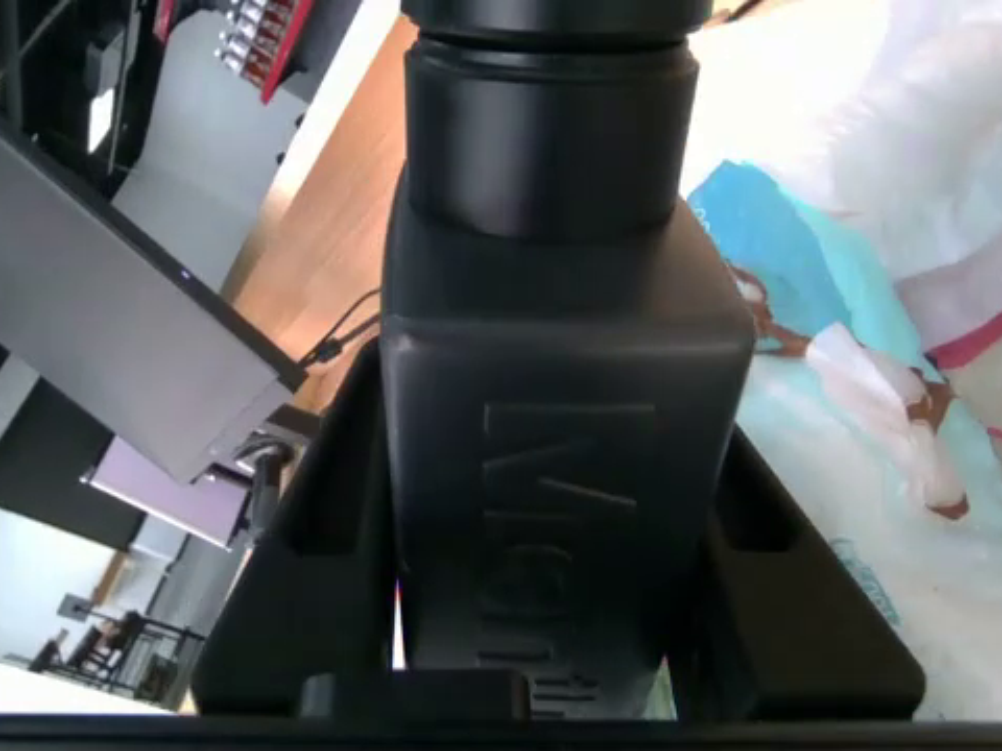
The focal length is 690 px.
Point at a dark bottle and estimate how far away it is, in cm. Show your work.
Location: (568, 324)
Edge pixels: (383, 358), (748, 358)
Span in the image = 748 - 383 = 365 px
True span ≈ 3.4 cm
Depth = focal length * true span / span in the image = 690 * 3.4 / 365 = 6.4 cm
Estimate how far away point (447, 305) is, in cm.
6.3
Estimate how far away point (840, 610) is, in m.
0.073
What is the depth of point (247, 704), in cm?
6.3
